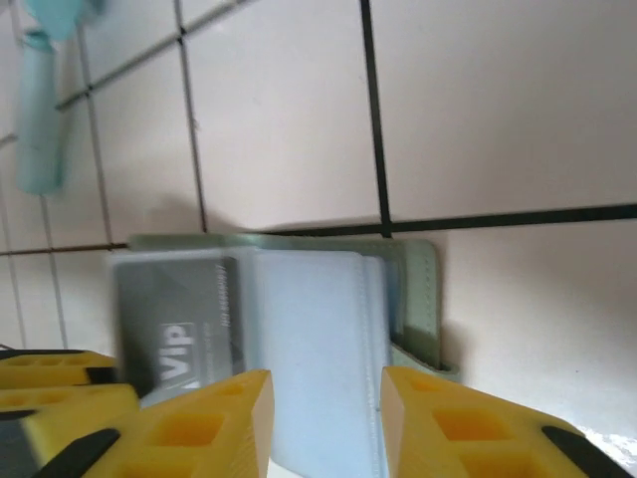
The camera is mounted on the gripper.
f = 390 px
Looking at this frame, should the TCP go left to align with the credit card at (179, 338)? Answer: yes
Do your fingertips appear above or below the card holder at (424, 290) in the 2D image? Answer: below
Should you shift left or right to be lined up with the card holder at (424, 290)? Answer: right
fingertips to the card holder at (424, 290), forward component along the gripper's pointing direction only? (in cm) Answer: around 4.2 centimetres
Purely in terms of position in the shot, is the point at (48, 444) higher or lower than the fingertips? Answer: lower
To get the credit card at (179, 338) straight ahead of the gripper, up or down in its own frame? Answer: down
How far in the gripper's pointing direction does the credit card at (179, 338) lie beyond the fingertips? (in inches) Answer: around 2.7 inches
